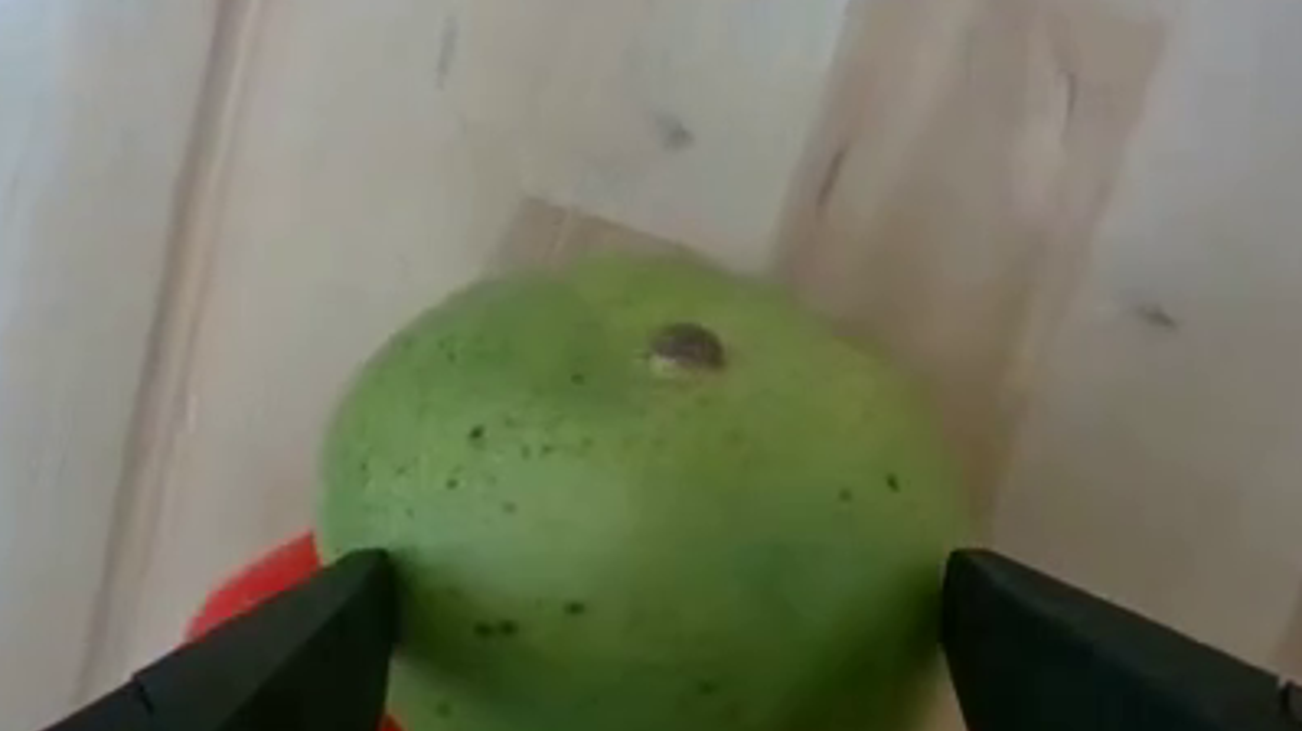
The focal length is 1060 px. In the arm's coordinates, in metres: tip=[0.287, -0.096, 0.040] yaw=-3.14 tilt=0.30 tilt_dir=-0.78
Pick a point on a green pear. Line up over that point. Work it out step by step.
Green pear: at (641, 592)
Where the gripper would land: (677, 589)
Gap right in the image ≈ -0.002 m
Gap up in the image ≈ 0.004 m
Image right, in the arm's axes = (cos(yaw), sin(yaw)) = (cos(-3.14), sin(-3.14)) = (-1.000, -0.002)
Image up, in the arm's axes = (-sin(yaw), cos(yaw)) = (0.002, -1.000)
Move = gap right × image right + gap up × image up = -0.002 × (-1.000, -0.002) + 0.004 × (0.002, -1.000) = (0.002, -0.004) m
New position = tip + move = (0.287, -0.096) + (0.002, -0.004) = (0.289, -0.100) m
Length of the move = √(0.002² + (-0.004)²) = 0.004 m
Already lined up (within 0.02 m)? 0.004 < 0.02, so yes
